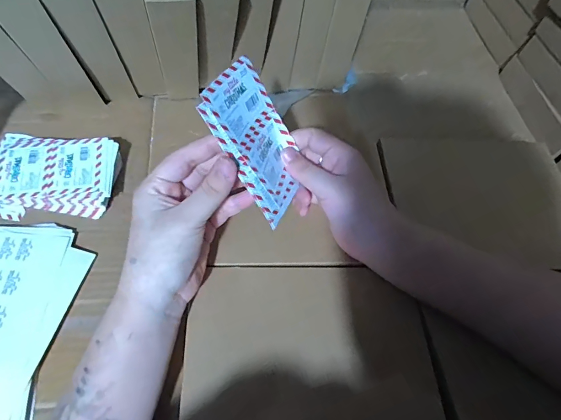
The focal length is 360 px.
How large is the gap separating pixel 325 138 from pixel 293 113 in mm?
182

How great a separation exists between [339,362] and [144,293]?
16.4cm

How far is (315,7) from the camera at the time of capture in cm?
39.7

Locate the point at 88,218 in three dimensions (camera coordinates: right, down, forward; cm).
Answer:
(-20.5, 1.0, 37.8)

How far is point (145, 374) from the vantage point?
0.826 feet

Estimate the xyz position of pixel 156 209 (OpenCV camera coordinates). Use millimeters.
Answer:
(-93, 0, 265)

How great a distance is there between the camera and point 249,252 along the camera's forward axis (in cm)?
39.8

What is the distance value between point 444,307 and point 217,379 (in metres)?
0.200

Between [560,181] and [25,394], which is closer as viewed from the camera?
[25,394]

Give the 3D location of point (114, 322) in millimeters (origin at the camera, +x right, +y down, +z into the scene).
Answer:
(-116, 78, 248)

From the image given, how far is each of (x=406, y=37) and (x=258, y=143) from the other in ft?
1.410

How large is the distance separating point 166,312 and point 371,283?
0.595ft

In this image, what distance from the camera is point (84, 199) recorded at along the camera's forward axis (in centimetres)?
36.6

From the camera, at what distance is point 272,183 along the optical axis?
0.967 ft

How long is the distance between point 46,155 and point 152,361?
0.865 feet

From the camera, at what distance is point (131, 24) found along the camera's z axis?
1.413 feet

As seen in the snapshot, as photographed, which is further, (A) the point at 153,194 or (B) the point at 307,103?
(B) the point at 307,103

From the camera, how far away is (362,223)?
0.309 metres

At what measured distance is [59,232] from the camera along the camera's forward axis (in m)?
0.359

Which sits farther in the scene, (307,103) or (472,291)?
(307,103)

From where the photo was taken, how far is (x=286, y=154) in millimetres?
322

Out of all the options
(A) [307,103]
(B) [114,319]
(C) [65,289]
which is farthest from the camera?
(A) [307,103]

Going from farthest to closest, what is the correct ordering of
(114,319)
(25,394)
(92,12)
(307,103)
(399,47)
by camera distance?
(399,47) → (307,103) → (92,12) → (25,394) → (114,319)
